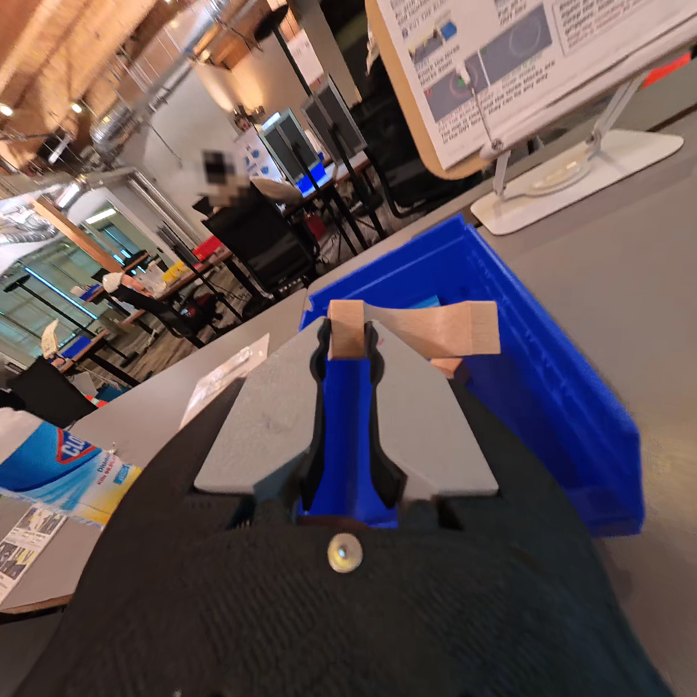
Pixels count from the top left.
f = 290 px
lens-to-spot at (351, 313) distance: 144 millimetres
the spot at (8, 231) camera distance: 4572 millimetres
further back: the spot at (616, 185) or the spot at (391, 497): the spot at (616, 185)
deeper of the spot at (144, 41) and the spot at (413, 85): the spot at (144, 41)
